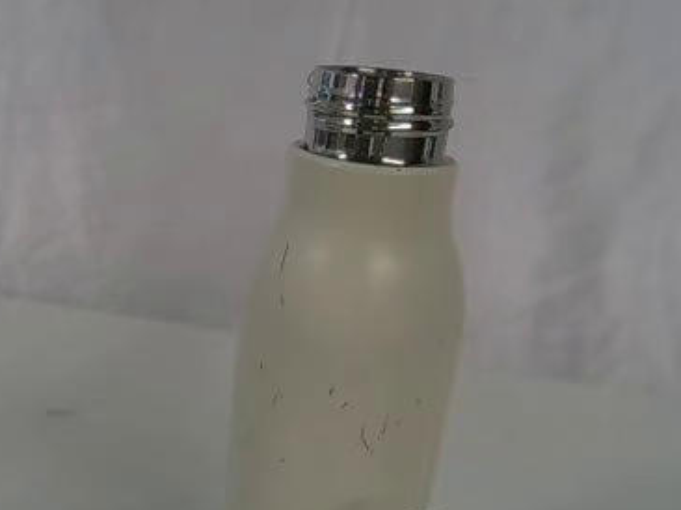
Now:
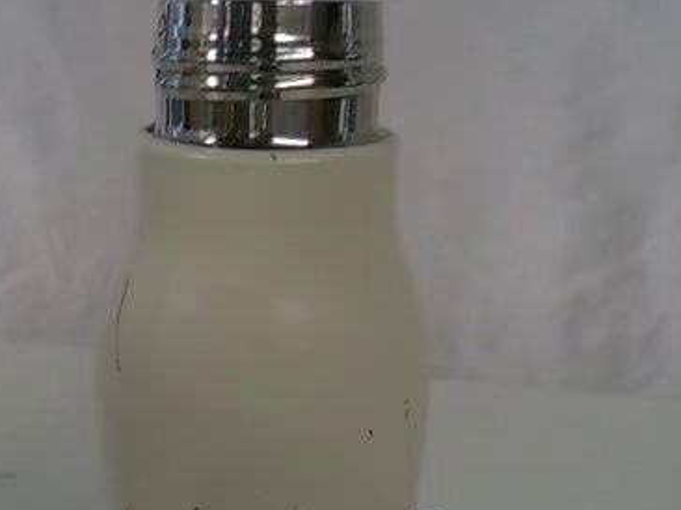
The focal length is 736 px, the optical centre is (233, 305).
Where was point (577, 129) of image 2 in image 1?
[558, 156]
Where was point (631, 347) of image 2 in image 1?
[589, 345]
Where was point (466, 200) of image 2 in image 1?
[459, 209]
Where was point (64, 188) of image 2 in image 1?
[105, 172]
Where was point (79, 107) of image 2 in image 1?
[126, 101]
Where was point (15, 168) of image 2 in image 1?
[62, 150]
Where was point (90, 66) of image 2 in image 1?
[139, 66]
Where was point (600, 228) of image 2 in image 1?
[570, 241]
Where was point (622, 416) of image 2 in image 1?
[577, 399]
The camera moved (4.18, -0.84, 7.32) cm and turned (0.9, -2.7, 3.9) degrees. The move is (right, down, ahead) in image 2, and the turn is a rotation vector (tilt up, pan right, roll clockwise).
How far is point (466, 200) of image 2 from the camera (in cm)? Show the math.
Same point in image 1: (459, 209)
Lens distortion: small
Without the rotation = (459, 209) rotated by (-0.9, 2.7, -3.9) degrees = (490, 203)
Parallax in x = 490 - 466 = 24 px
Pixels from centre = 490 - 233 = 257 px
Depth = (focal length × move right - pixels from centre × move ahead) / parallax = (736 × 4.18 - 257 × 7.32) / 24 = (3076.48 - 1881.24) / 24 = 1195.24 / 24 = 49.8 cm
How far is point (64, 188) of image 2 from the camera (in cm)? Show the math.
Same point in image 1: (105, 172)
Lens distortion: small
Without the rotation = (105, 172) rotated by (-0.9, 2.7, -3.9) degrees = (132, 193)
Parallax in x = 132 - 64 = 68 px
Pixels from centre = 132 - 233 = -101 px
Depth = (focal length × move right - pixels from centre × move ahead) / parallax = (736 × 4.18 - (-101) × 7.32) / 68 = (3076.48 - (-739.32)) / 68 = 3815.8 / 68 = 56.1 cm
